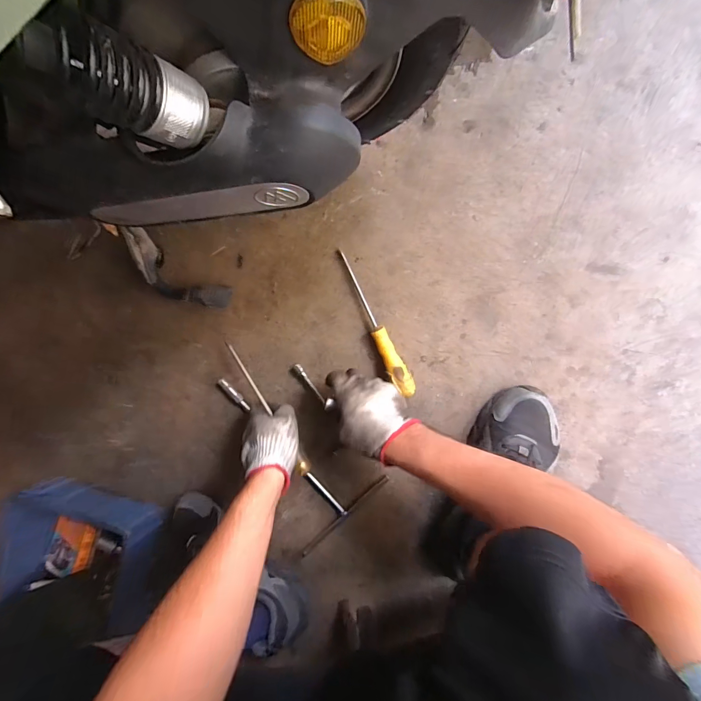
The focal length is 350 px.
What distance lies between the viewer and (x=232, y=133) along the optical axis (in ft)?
0.803

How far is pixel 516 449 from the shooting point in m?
0.458

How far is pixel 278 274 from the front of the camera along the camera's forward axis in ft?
1.883

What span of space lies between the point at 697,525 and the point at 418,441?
0.445m

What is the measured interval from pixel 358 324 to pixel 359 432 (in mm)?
184

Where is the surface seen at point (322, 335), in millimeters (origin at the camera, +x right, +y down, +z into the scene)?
(-44, -27, 570)

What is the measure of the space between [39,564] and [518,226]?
1.011 meters

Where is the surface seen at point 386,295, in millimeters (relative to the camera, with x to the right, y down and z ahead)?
(58, -88, 540)

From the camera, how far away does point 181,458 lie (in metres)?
0.632

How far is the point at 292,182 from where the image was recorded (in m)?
0.284

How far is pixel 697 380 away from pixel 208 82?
2.219 ft

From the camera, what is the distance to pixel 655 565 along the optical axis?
24.4 cm

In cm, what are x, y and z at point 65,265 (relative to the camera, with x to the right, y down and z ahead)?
(-46.9, -14.2, 58.9)

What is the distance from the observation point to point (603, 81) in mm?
467

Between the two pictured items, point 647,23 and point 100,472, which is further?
point 100,472

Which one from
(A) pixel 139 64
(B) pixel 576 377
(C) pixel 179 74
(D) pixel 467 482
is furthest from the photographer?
(B) pixel 576 377

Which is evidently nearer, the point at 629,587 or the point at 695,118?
the point at 629,587

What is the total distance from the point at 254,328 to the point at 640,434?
60.6cm

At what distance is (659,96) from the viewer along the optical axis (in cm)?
45.6

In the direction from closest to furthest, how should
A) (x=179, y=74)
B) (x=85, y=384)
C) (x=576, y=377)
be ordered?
(x=179, y=74), (x=576, y=377), (x=85, y=384)

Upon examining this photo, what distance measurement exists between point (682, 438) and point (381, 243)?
0.516 meters

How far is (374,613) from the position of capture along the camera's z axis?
1.878ft

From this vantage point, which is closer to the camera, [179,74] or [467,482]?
[179,74]
